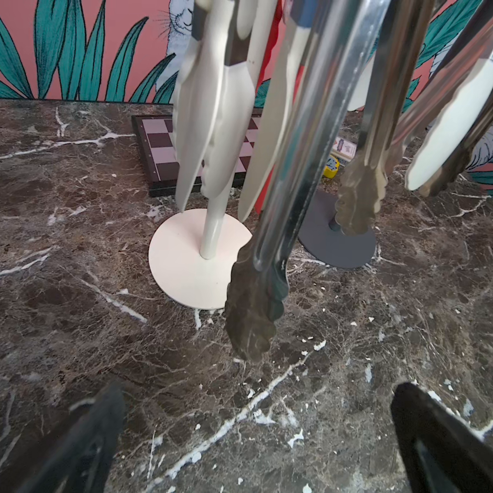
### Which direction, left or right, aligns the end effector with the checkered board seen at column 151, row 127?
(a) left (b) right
a

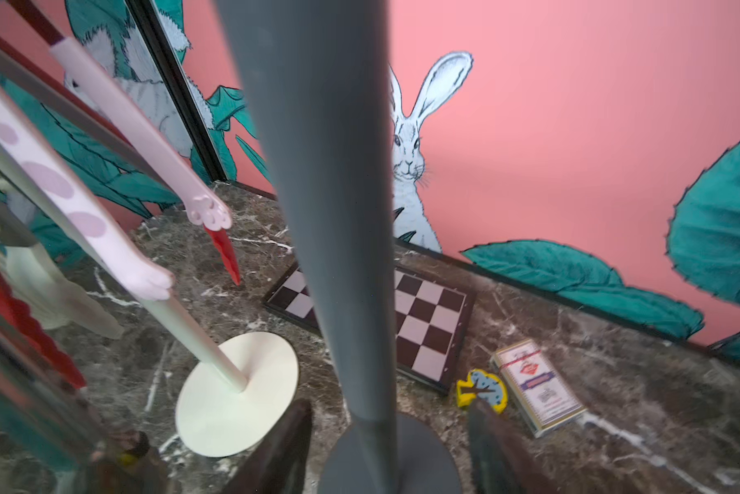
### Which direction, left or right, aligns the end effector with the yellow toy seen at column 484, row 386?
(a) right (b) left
a

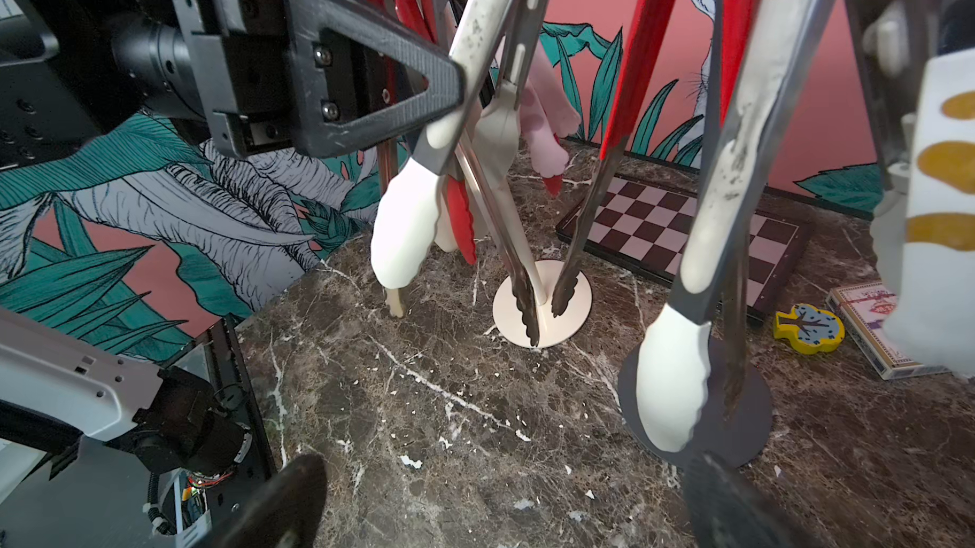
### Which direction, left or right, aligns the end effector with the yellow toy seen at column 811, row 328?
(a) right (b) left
a

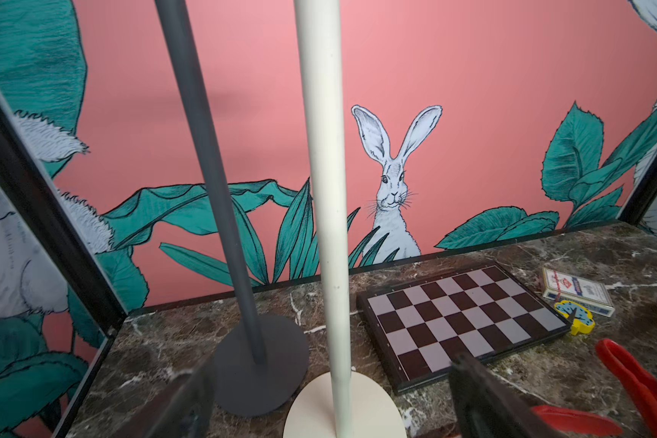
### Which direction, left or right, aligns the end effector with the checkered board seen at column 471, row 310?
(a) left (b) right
b

